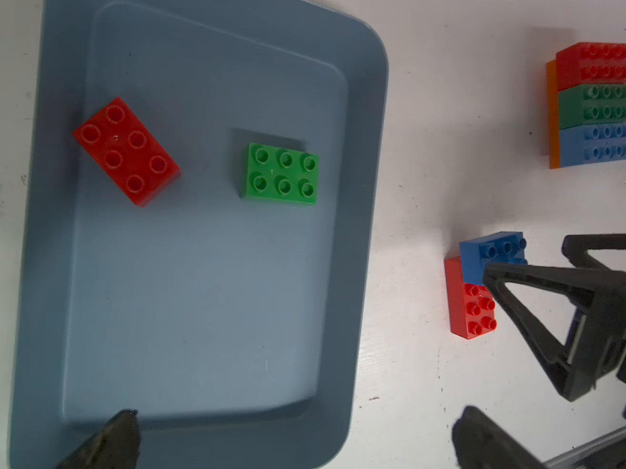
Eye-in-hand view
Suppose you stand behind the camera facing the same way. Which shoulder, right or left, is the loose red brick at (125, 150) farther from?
right
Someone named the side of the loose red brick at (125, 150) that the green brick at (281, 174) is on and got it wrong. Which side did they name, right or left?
left
